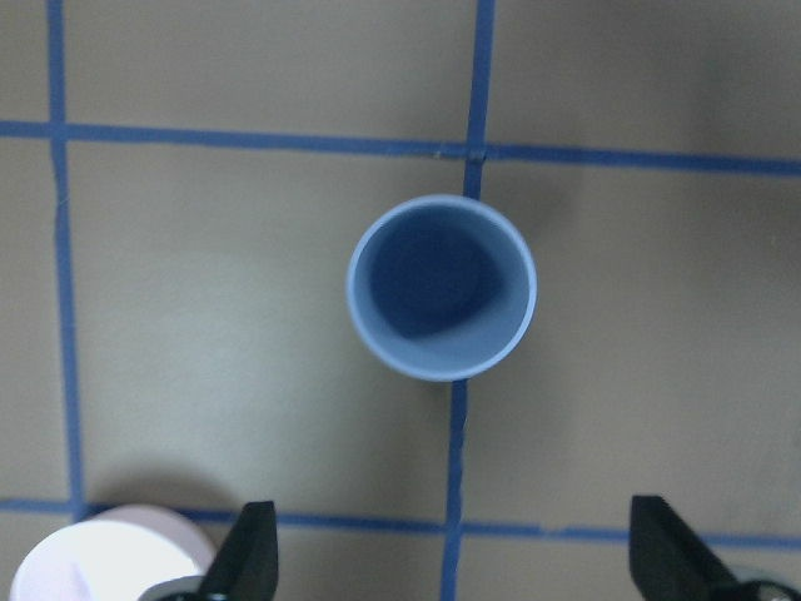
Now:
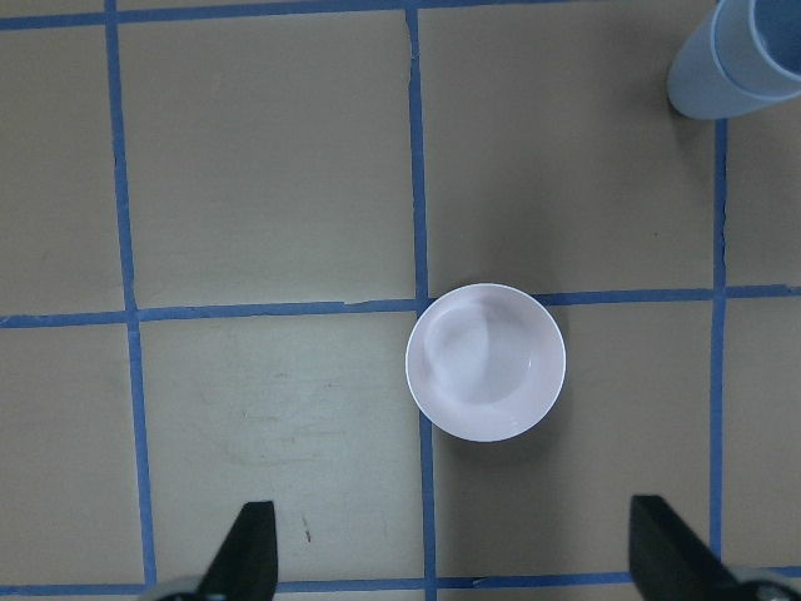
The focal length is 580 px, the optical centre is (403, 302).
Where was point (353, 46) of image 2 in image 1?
out of view
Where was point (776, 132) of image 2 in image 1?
[535, 341]
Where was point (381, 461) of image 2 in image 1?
out of view
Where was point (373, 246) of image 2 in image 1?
[11, 435]
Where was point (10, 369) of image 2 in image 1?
out of view
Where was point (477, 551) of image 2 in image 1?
out of view
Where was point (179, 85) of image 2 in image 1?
out of view
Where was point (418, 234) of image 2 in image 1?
[68, 427]
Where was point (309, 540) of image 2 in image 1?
out of view
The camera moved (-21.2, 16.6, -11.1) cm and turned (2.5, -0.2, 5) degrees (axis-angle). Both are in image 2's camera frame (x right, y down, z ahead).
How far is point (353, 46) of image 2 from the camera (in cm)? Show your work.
Same point in image 1: out of view, so can't triangulate
Depth by eye ~ 45.8 cm
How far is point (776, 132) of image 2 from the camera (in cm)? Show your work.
Same point in image 1: (535, 341)
Lens distortion: small
Corrected for the turn = (535, 341) rotated by (-2.5, 0.2, -5) degrees = (542, 355)
Shift in x = 542 - 776 = -234 px
Pixels from centre = 542 - 403 = 139 px
Depth = (focal length * move right - pixels from centre * move ahead) / shift = (580 * (-21.2) - 139 * (-11.1)) / (-234) = (-12296 - (-1542.9)) / (-234) = -10753.1 / (-234) = 46.0 cm
